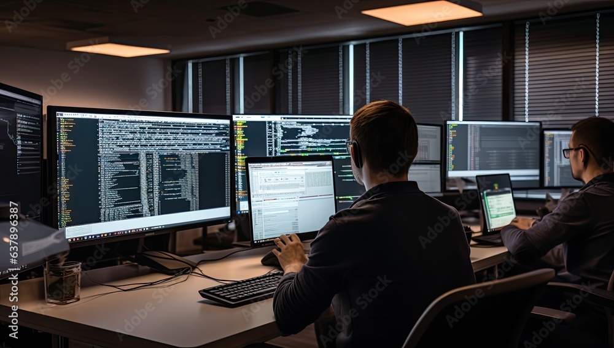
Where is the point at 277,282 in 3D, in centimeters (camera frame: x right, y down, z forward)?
(-9, 33, 169)

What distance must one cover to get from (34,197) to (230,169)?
82 centimetres

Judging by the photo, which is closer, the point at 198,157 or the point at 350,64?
the point at 198,157

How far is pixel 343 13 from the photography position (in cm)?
499

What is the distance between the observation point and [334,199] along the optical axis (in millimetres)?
2266

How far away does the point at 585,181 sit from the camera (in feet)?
8.00

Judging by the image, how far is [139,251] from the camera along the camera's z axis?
81.5 inches

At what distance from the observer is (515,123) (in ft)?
11.4

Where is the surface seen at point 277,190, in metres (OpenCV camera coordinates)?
(-0.11, 0.06, 2.07)

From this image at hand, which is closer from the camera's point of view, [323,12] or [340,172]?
[340,172]

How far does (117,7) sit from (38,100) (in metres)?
3.57

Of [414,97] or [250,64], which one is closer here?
[414,97]

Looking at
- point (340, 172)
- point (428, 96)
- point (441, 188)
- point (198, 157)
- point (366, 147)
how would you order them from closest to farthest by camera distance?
point (366, 147)
point (198, 157)
point (340, 172)
point (441, 188)
point (428, 96)

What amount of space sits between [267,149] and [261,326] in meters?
1.08

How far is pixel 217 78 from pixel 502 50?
12.9ft

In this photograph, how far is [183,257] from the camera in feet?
7.07

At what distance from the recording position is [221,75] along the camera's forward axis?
7.58m

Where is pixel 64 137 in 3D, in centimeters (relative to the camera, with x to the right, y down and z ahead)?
(-70, -11, 160)

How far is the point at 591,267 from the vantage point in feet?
7.29

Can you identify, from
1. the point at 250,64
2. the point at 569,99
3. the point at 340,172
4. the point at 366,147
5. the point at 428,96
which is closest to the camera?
the point at 366,147

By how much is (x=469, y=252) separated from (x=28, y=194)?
1.15 metres

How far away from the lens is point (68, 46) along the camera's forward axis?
6.07 metres

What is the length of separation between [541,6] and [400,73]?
5.33 feet
